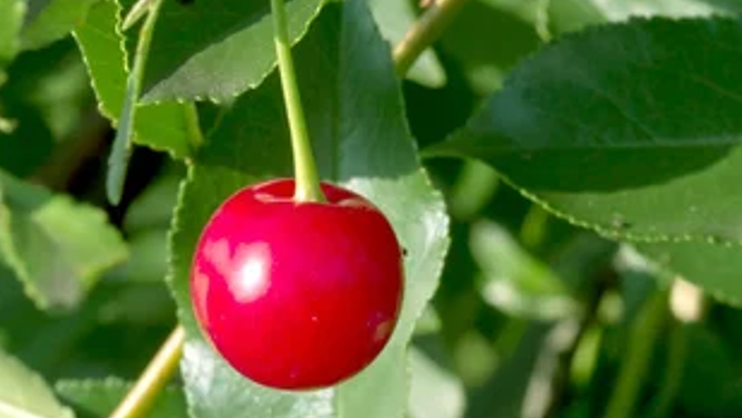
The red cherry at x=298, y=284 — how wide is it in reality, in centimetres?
around 1.9 centimetres
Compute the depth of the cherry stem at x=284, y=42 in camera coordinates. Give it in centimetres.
around 23.5 centimetres
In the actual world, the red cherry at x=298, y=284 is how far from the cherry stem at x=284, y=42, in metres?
around 0.022 metres
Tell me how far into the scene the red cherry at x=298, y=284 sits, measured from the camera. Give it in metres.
around 0.242 metres
